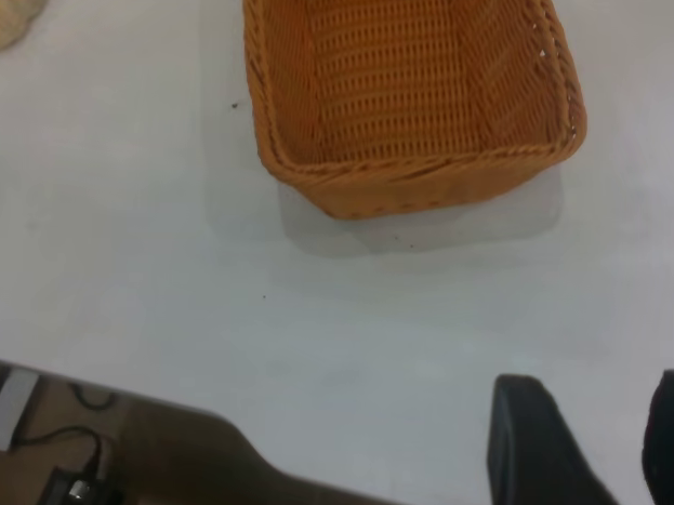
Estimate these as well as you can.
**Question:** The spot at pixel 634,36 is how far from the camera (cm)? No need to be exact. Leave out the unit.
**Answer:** 54

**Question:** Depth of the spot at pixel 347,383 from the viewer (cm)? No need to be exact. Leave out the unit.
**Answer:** 43

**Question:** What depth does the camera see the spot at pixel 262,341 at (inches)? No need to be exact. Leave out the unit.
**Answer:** 18

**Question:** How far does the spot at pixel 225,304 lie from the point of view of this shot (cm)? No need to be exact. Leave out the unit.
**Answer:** 46

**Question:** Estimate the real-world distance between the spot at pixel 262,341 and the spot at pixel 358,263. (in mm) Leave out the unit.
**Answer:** 88

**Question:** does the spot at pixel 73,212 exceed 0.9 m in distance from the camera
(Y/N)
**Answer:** N.

